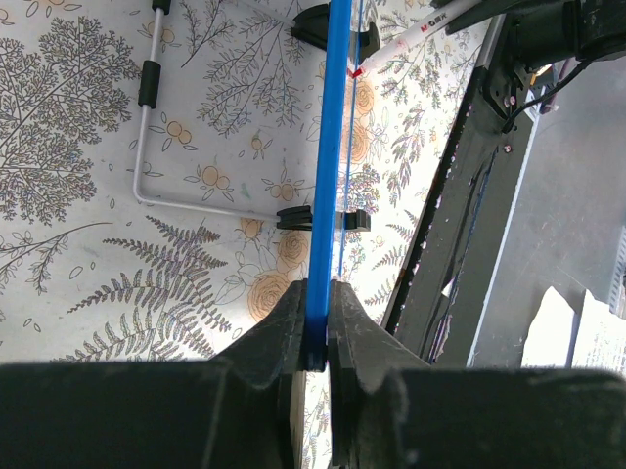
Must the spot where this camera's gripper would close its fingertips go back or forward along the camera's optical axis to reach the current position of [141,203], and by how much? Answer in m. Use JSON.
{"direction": "forward", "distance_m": 0.109}

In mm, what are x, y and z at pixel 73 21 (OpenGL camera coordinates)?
(-133, 118, -238)

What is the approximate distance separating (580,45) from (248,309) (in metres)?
0.421

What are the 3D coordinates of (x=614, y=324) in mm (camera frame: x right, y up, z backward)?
(496, -149, -664)

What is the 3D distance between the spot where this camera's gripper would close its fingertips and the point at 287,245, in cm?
17.0

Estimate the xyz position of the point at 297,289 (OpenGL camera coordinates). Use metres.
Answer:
(-0.005, -0.017, -0.130)

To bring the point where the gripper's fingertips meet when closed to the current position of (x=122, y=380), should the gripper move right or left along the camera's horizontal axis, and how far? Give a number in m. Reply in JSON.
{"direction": "left", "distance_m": 0.018}

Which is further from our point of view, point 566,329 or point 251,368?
point 566,329

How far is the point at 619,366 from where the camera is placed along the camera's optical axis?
2.207 ft

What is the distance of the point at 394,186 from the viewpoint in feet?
1.262

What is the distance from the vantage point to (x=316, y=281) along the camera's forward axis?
11.1 centimetres

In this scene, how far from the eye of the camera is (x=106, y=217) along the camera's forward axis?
247mm

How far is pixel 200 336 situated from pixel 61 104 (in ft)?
0.523

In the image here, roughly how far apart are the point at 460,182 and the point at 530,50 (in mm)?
184

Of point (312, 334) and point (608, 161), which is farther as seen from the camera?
point (608, 161)

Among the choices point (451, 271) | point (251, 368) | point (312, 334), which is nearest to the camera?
point (251, 368)

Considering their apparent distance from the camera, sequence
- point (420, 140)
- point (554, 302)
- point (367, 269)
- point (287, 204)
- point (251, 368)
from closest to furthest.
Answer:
point (251, 368) < point (287, 204) < point (367, 269) < point (420, 140) < point (554, 302)

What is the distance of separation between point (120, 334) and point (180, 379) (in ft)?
0.809

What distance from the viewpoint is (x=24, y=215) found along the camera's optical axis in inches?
8.86

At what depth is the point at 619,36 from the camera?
15.24 inches

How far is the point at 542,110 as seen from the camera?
541 mm

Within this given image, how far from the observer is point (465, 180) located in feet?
1.454

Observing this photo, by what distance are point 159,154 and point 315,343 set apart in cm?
19.9

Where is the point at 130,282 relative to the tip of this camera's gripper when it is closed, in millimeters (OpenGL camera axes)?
(-113, -9, -106)

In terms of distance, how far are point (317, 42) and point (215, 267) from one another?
18.9 cm

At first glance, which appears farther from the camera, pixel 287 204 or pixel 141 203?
pixel 287 204

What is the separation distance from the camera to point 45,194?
230 millimetres
